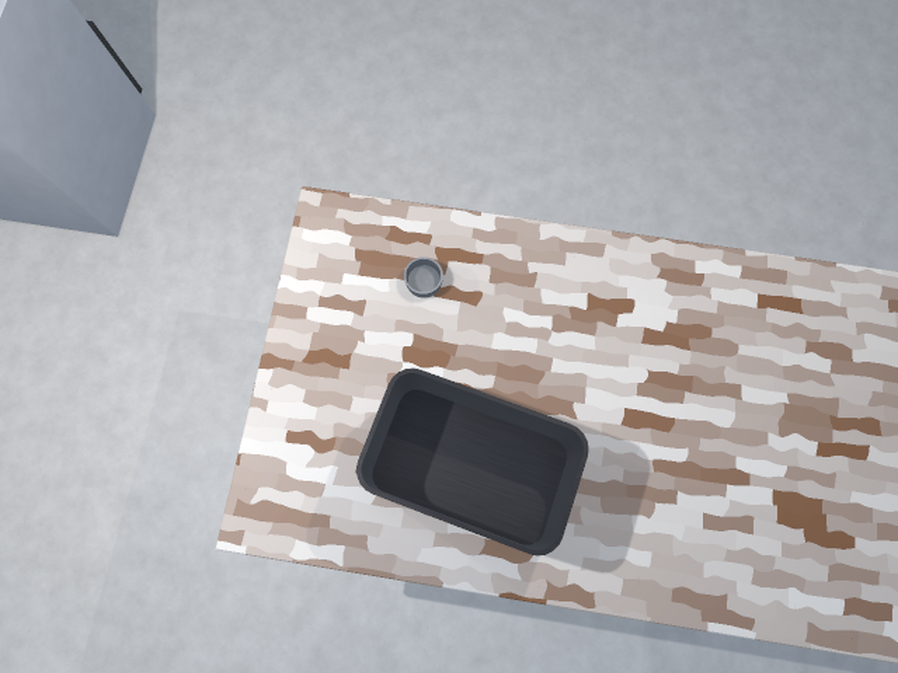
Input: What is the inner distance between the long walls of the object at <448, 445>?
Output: Around 7 in.
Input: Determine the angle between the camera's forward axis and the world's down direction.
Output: Around 15 deg.
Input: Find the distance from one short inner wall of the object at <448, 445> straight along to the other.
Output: Around 12 in.
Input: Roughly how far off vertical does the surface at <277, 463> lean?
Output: Around 90 deg.
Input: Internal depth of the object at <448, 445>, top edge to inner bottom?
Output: Around 6 in.
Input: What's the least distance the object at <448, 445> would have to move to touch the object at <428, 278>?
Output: Around 6 in.
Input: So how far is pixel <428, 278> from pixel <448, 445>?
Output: Around 12 in.
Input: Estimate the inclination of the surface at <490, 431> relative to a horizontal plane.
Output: Around 0 deg.
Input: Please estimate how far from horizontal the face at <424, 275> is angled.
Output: Around 0 deg.
